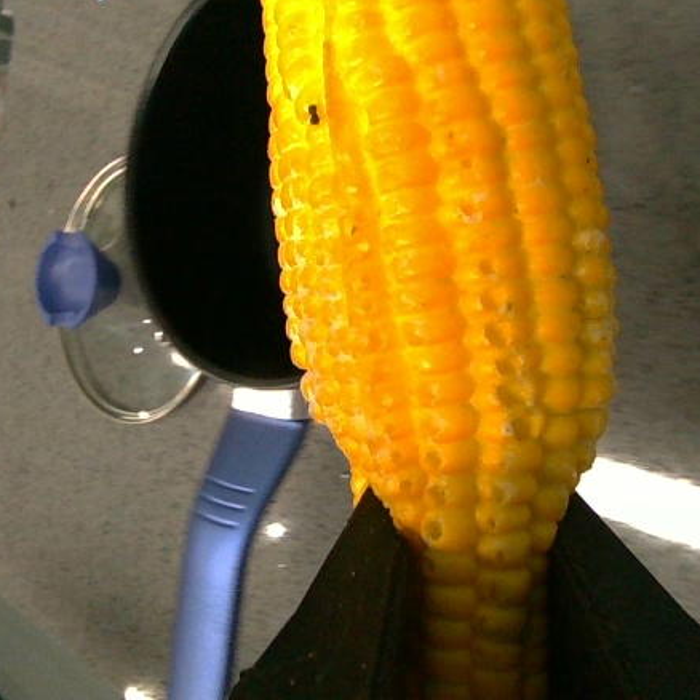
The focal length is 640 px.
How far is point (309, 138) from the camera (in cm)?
8.4
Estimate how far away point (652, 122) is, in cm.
24.4
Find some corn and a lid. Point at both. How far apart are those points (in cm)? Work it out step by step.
Corn: at (441, 211), depth ≈ 7.6 cm
Lid: at (128, 368), depth ≈ 40.6 cm
Difference in the image plane ≈ 18.0 cm
Depth difference = 40.6 − 7.6 = 33.0 cm
Straight-line distance = √(difference in the image plane² + depth difference²) = √(18.0² + 33.0²) = 37.6 cm
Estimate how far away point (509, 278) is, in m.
0.076
